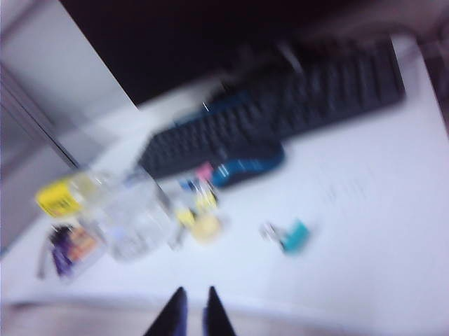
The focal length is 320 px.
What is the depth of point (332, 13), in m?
0.42
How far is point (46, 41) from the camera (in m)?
0.76
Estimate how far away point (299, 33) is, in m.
0.46
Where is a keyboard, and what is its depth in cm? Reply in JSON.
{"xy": [285, 105], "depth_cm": 43.8}
